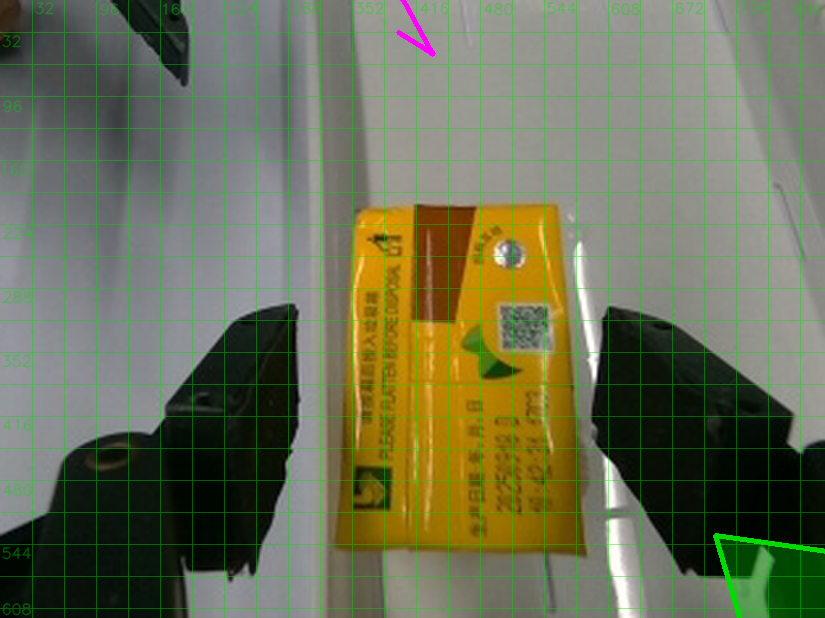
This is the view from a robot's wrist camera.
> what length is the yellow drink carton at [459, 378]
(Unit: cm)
6.2
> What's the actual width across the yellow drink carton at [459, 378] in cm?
3.9
